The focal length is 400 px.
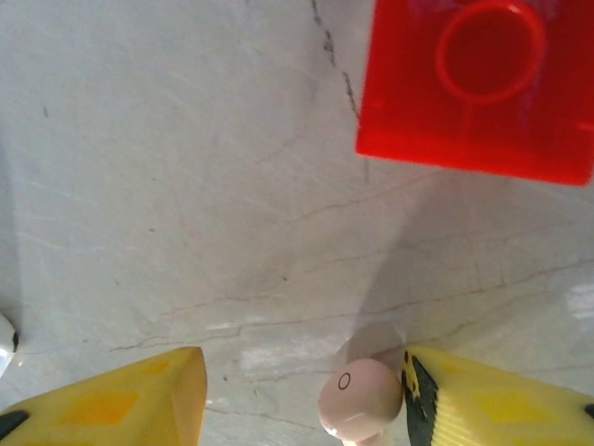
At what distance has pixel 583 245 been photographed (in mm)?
76

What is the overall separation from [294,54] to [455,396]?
71 millimetres

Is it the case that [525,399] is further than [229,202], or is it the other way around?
[229,202]

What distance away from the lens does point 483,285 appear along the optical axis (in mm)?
84

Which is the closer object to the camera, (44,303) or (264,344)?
(264,344)

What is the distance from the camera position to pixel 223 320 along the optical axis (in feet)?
0.35

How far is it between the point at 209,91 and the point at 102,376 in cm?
6.3

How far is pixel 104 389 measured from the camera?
0.07m

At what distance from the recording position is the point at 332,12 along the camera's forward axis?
0.250 feet

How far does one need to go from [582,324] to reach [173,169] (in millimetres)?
96

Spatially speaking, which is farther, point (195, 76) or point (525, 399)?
point (195, 76)

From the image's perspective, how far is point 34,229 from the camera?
0.391 ft

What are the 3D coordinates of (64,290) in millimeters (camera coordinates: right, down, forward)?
(-73, 21, 124)

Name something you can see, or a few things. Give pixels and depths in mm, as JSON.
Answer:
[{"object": "pink earbud", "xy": [359, 398], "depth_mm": 88}, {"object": "counter", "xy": [180, 176], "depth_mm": 98}]

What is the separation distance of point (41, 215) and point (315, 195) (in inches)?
3.32

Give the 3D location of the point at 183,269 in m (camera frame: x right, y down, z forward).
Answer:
(-0.030, 0.012, 0.107)

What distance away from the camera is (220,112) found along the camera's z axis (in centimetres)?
9.0

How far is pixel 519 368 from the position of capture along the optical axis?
0.287ft
